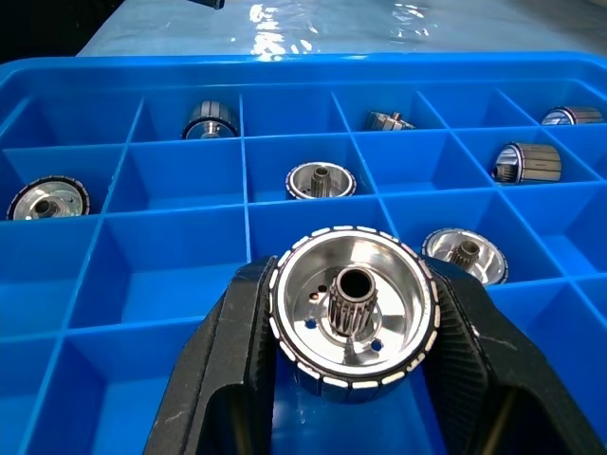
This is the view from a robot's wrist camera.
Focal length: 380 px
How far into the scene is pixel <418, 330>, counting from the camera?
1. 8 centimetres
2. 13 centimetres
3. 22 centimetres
1
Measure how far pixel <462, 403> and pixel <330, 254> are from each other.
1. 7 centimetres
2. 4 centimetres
2
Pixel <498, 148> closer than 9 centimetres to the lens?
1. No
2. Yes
1
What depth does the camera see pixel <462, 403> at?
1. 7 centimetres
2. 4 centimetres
1
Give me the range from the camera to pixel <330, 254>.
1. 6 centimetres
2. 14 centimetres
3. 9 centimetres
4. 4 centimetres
3
